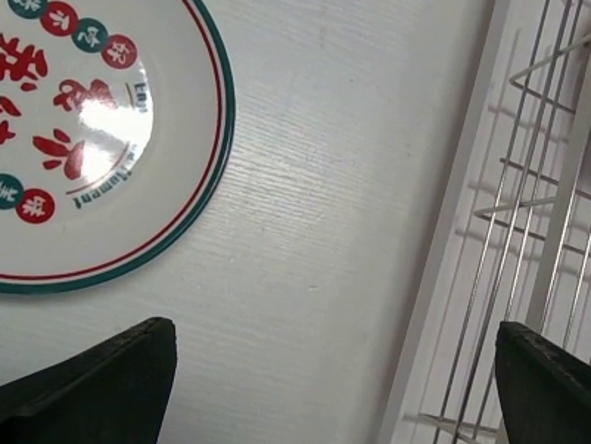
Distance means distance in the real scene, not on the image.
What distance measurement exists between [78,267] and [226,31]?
0.535 feet

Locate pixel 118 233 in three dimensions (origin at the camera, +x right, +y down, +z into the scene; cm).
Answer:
(-9.6, 0.7, 32.6)

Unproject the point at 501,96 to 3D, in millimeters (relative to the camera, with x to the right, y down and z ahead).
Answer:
(143, -87, 395)

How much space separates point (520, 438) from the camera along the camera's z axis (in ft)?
0.39

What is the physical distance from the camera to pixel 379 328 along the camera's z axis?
375mm

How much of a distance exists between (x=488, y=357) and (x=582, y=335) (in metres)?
0.09

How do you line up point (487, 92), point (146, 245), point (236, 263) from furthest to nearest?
point (487, 92), point (236, 263), point (146, 245)

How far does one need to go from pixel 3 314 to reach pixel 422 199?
0.26 m

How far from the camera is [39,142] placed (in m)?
0.32

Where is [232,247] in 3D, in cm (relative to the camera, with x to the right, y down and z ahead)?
(-3.7, 1.5, 35.5)

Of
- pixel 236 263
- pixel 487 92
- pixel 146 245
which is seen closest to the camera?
pixel 146 245

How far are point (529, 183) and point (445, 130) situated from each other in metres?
0.07

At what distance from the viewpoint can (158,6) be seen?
0.34 metres

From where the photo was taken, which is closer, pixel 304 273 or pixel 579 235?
pixel 304 273

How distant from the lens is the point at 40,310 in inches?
12.84

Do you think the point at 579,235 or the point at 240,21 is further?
the point at 579,235

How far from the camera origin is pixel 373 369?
37.2 cm

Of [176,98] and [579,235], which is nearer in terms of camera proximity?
[176,98]

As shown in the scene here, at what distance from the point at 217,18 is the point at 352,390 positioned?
245 mm

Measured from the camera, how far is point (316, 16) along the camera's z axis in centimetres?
37.8

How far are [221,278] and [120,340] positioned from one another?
0.738 feet

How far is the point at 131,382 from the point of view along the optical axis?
12.3cm

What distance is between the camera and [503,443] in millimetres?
245
